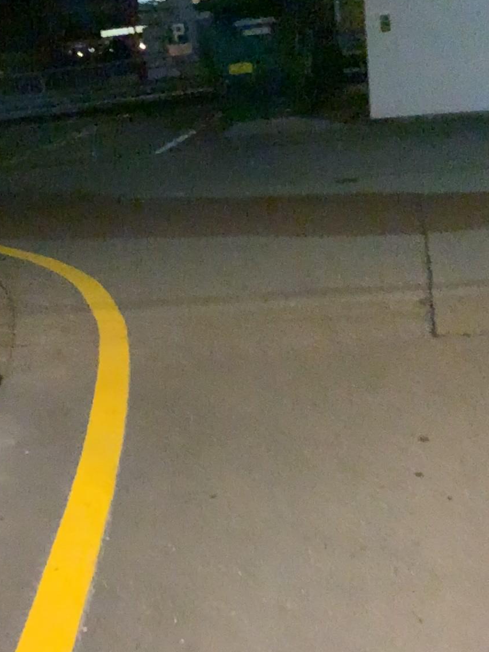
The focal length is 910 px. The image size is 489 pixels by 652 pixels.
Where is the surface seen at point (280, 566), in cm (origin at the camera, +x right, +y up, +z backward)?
(10, -68, -256)

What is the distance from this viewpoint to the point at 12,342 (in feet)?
16.1

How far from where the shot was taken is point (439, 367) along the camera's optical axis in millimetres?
3880

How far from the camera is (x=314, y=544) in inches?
104

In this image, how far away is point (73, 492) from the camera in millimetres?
3127

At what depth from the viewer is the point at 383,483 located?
2.95m

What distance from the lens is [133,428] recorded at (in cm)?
361

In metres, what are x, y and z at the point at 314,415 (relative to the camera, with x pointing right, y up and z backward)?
(0.27, -0.35, -3.54)

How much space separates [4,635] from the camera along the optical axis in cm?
237

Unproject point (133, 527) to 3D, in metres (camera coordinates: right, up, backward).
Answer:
(-0.35, -0.64, -2.86)

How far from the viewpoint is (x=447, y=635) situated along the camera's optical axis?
2.19m

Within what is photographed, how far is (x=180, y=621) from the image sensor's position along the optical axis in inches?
92.6
